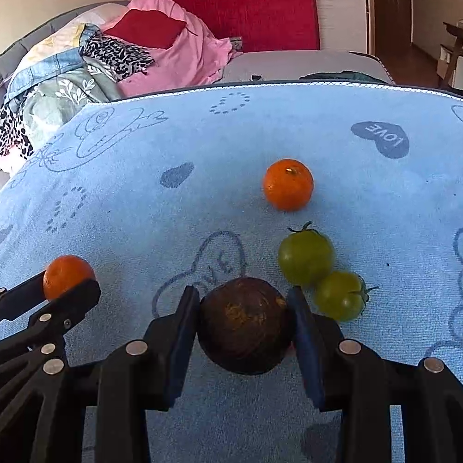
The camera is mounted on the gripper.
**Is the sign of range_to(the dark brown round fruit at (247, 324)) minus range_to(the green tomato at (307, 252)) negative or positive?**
negative

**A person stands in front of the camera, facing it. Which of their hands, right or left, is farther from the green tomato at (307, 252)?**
right

